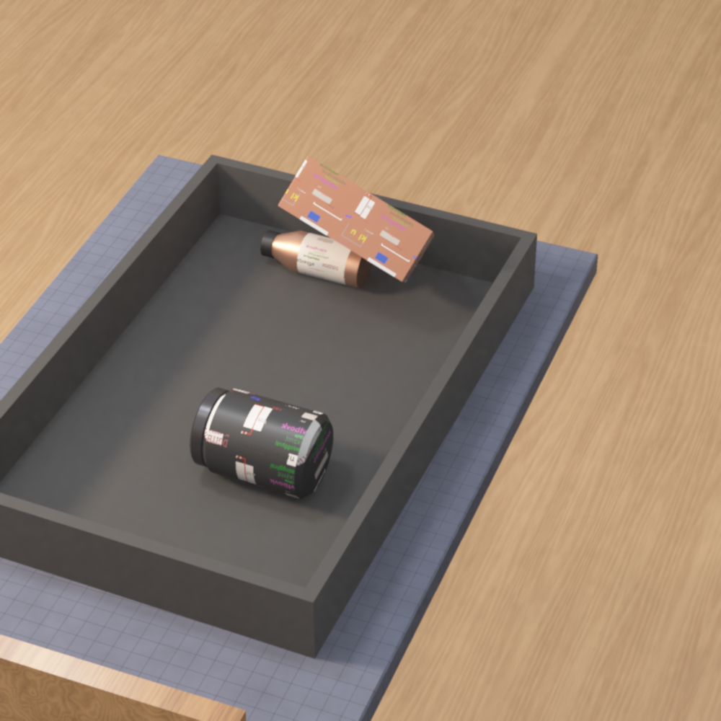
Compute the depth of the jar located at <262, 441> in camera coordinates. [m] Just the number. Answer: 1.96
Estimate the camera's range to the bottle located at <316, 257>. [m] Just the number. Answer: 2.25
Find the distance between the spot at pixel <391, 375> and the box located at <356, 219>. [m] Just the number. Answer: 0.17
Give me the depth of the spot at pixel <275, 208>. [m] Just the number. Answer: 2.33
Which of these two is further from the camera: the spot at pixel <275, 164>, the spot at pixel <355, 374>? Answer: spot at pixel <275, 164>
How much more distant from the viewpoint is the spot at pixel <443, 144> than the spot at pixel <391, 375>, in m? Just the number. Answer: 1.96
